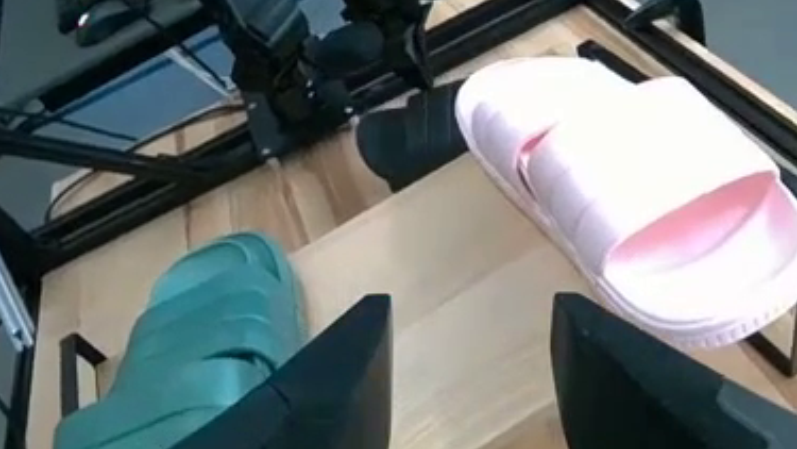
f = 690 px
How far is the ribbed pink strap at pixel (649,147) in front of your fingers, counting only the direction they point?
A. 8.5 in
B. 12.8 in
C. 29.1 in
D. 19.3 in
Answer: A
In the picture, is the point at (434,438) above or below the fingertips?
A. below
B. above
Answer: A
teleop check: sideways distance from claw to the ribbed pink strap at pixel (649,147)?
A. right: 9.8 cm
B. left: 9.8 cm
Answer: A
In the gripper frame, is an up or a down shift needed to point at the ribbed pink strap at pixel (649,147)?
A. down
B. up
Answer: A
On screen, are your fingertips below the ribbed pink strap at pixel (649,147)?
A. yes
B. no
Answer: A
